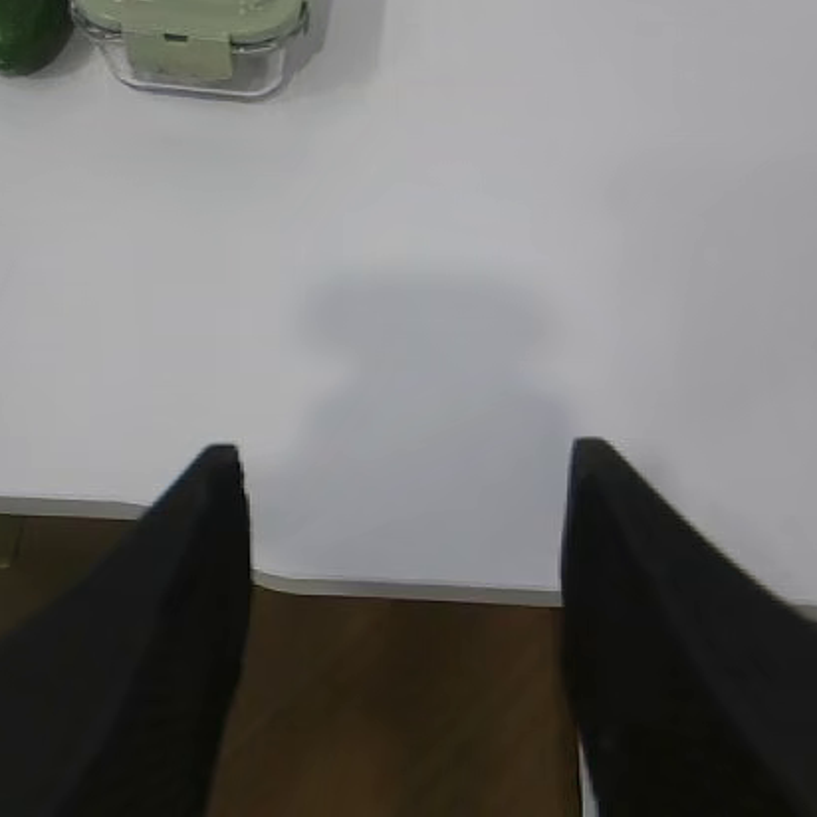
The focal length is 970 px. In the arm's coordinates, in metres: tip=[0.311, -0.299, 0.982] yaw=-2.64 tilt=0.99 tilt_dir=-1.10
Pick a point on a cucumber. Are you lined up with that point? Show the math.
Cucumber: at (16, 18)
Going straight down, the gripper lands at: (356, 760)
Offset right in the image ~ -0.158 m
Offset up in the image ~ 0.305 m
Image right, in the arm's axes = (cos(yaw), sin(yaw)) = (cos(-2.64), sin(-2.64)) = (-0.877, -0.481)
Image up, in the arm's axes = (-sin(yaw), cos(yaw)) = (0.481, -0.877)
Move = offset right * image right + offset up * image up = -0.158 * (-0.877, -0.481) + 0.305 * (0.481, -0.877) = (0.285, -0.191) m
Goal = tip + move = (0.311, -0.299) + (0.285, -0.191) = (0.596, -0.490) m
Distance to move = sqrt(0.285**2 + (-0.191)**2) = 0.343 m
Lined up (within 0.02 m)? 0.343 >= 0.02, so no
